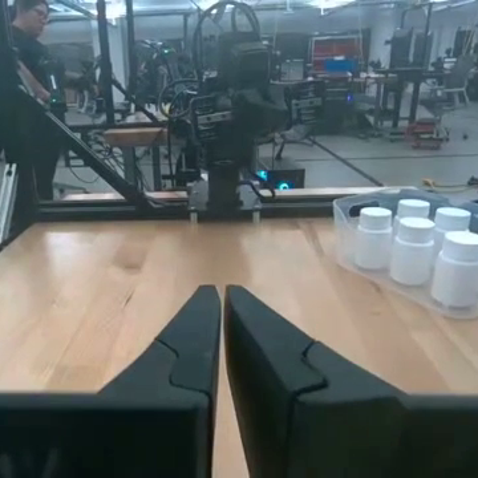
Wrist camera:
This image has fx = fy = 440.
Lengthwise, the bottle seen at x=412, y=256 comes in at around 77 mm.
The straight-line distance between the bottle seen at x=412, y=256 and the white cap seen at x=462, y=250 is 58 mm.
